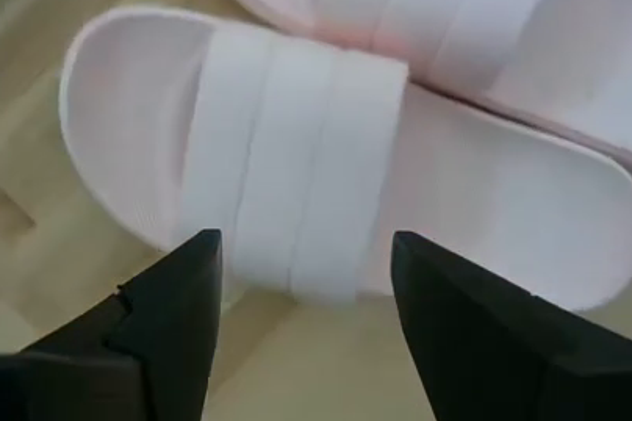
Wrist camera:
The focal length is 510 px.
Question: Shift the hand to face the pink slides at x=352, y=125: how much over and up or down? In cm, please. No need to be exact.
Answer: Move 2 centimetres to the right and 1 centimetre up to align with the pink slides at x=352, y=125.

Question: Distance of the pink slide at x=344, y=166 from the gripper fingertips? In cm, please. No need to be exact.
Answer: 7 centimetres in a straight line.

Question: Forward distance along the approach axis, fingertips to the pink slides at x=352, y=125? In cm, please. No need to be exact.
Answer: Around 7 centimetres to go.

